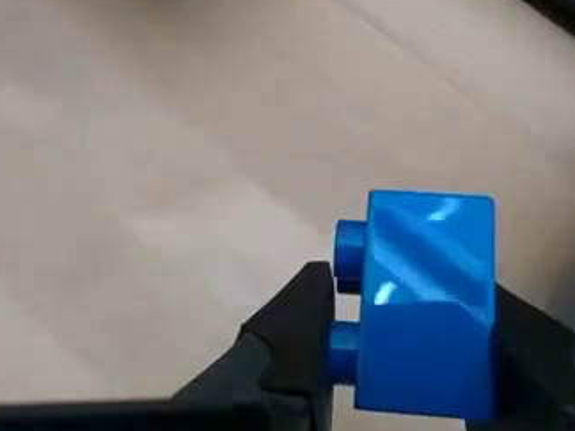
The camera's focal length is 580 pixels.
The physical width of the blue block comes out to 0.019 m.
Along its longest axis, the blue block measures 0.030 m.
